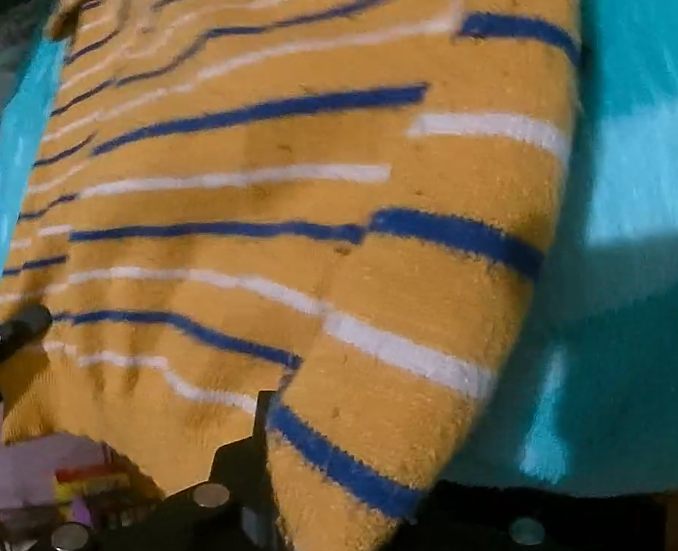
less depth (the surface at <108, 302> vs the surface at <267, 18>) ... surface at <267, 18>
straight-line distance the surface at <370, 465> to the surface at <624, 213> (cm) ... 7
depth reading for the surface at <31, 48> (cm) ... 50
